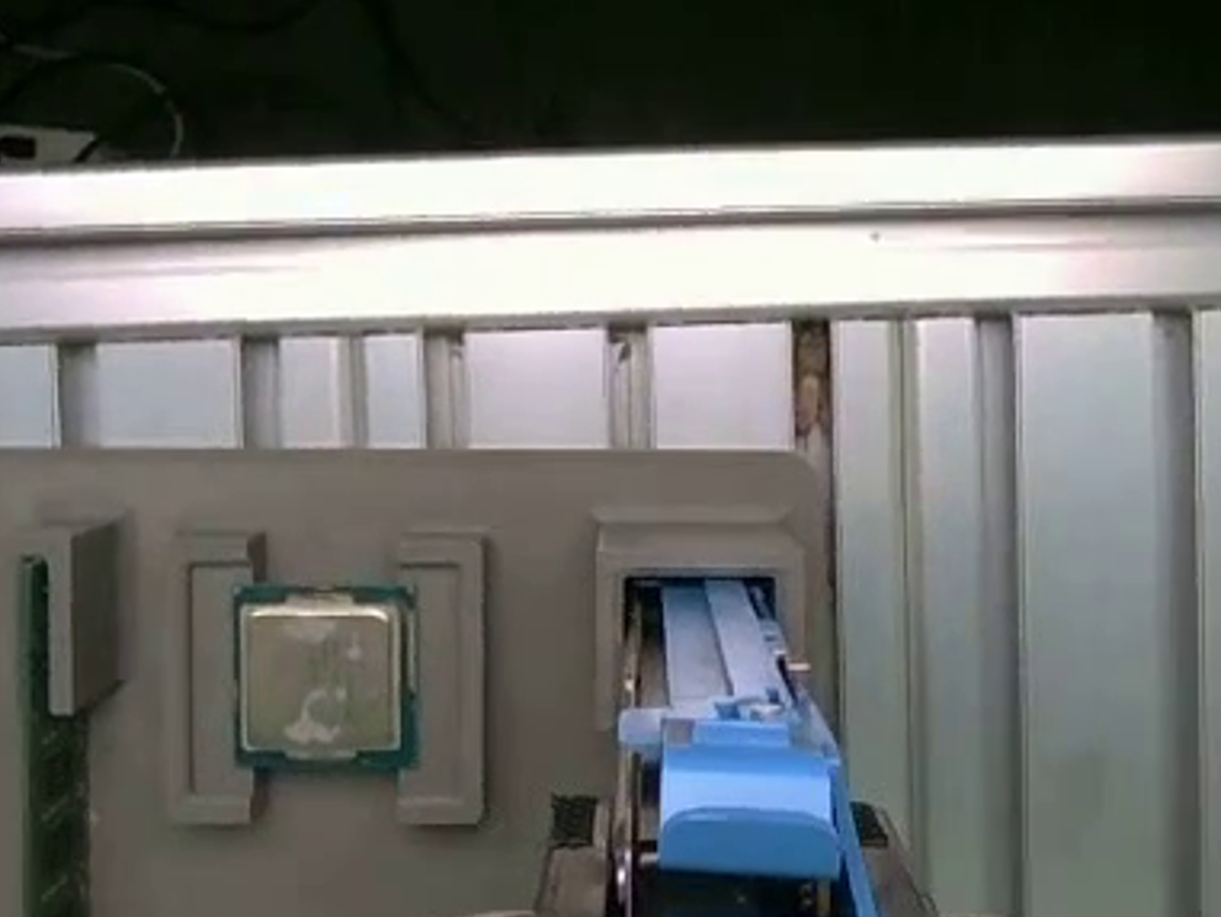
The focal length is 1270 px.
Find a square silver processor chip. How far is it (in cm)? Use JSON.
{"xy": [325, 671], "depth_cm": 25.5}
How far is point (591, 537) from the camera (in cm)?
26.8
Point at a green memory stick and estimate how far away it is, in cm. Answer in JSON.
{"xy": [33, 812], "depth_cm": 25.1}
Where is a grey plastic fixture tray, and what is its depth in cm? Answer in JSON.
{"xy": [501, 508], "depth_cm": 26.7}
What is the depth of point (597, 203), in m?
0.274
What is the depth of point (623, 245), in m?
0.276
